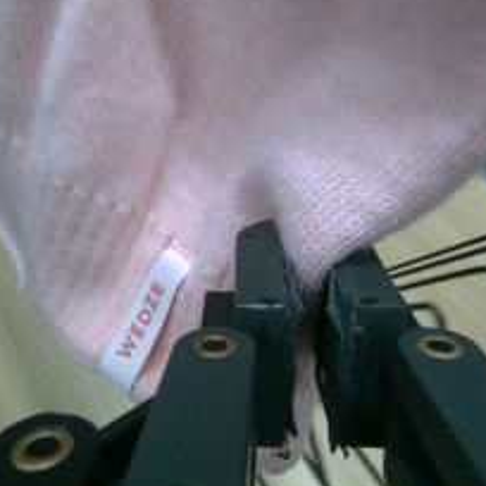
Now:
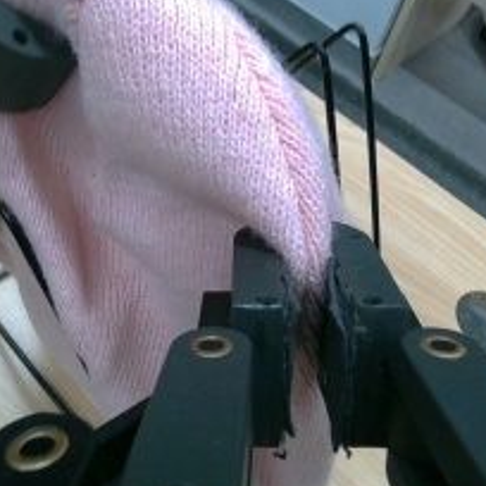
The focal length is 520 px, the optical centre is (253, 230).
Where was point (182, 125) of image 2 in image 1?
hidden
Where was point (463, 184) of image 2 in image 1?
out of view
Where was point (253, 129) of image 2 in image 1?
out of view
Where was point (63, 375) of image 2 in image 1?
hidden
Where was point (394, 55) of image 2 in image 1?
out of view
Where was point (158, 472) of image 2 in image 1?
on the gripper
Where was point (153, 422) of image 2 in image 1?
on the gripper
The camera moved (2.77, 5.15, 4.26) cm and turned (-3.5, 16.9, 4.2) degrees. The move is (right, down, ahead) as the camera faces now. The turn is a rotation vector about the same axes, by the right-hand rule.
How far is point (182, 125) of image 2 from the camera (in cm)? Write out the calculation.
In image 1: hidden, so can't triangulate
Depth: about 8.7 cm
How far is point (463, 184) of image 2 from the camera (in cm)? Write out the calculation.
In image 1: out of view, so can't triangulate
Depth: about 131.1 cm
